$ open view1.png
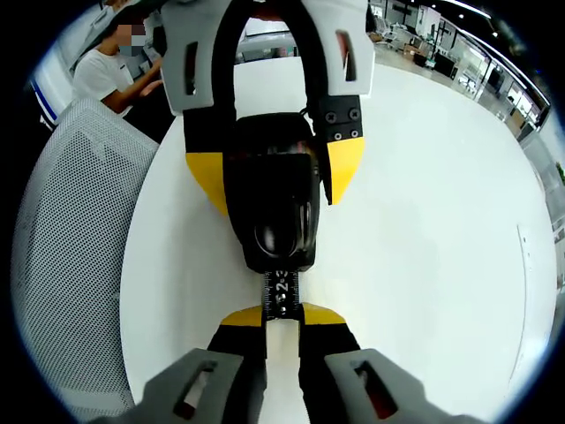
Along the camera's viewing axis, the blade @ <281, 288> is 12cm out.
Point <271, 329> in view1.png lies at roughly 12cm from the camera.
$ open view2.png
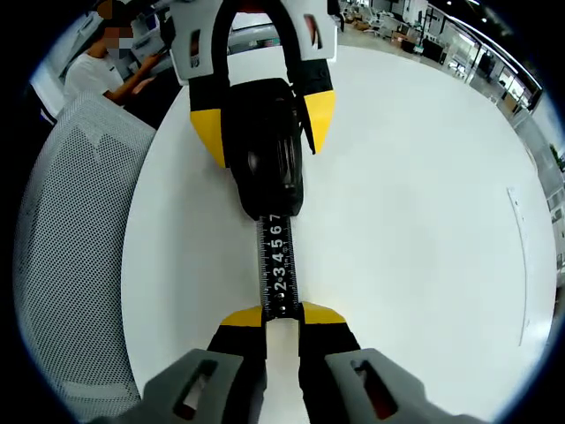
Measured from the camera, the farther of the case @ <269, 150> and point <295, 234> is point <295, 234>.
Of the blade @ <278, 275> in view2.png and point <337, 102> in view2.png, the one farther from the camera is point <337, 102> in view2.png.
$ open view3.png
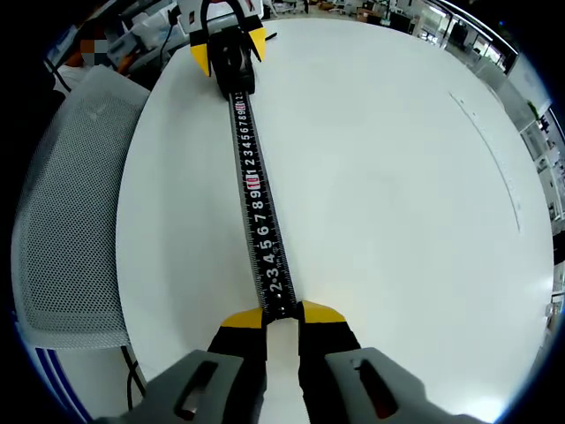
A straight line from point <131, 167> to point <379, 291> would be 31cm long.
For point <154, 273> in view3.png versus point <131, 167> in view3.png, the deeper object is point <131, 167> in view3.png.
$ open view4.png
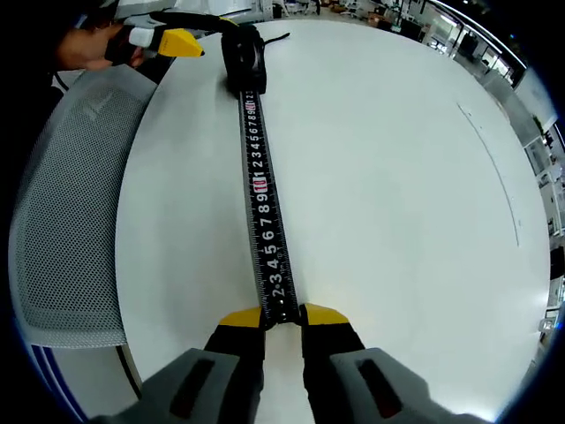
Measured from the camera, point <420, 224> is 14cm away.
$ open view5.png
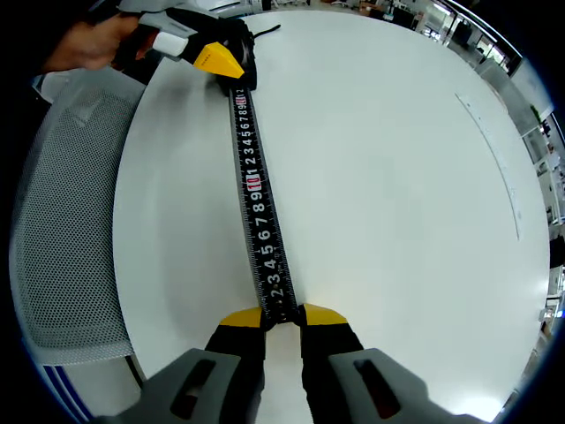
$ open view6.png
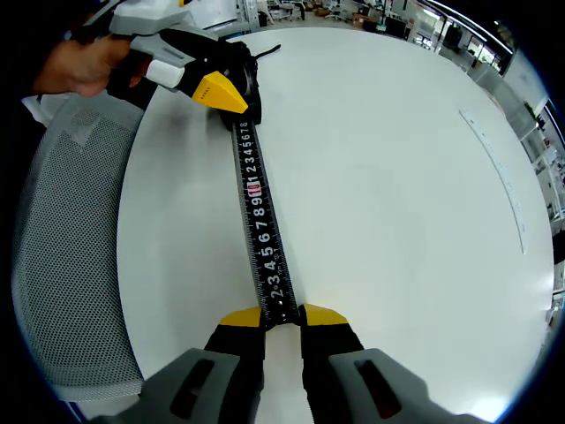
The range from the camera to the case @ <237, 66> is 12cm.
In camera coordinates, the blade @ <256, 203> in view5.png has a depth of 13cm.
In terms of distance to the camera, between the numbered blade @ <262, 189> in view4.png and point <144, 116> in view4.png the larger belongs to point <144, 116> in view4.png.
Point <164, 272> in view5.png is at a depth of 13cm.
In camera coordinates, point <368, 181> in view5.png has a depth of 15cm.
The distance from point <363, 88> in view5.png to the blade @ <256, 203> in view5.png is 19cm.
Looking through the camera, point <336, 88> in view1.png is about 7cm away.
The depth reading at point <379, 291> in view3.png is 12cm.
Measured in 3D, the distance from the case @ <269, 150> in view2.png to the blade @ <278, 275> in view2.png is 8cm.
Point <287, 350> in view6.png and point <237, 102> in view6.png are 20cm apart.
